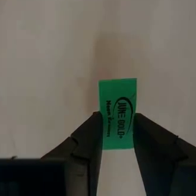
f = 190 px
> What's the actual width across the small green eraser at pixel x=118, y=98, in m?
I'd put it at 0.018 m.
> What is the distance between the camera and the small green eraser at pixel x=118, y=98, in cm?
The depth is 10.3 cm.
